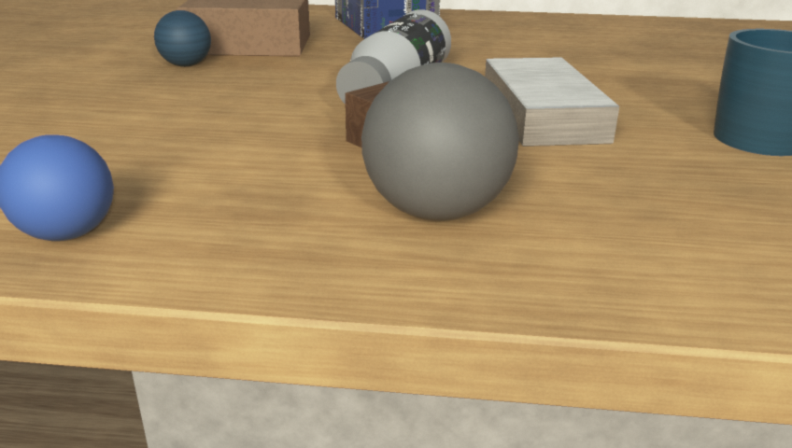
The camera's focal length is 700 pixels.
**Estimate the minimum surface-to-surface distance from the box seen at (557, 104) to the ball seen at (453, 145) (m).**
0.06

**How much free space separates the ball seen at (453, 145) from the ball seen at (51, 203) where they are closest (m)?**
0.10

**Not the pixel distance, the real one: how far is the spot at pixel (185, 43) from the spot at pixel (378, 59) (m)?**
0.16

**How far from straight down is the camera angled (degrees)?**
62

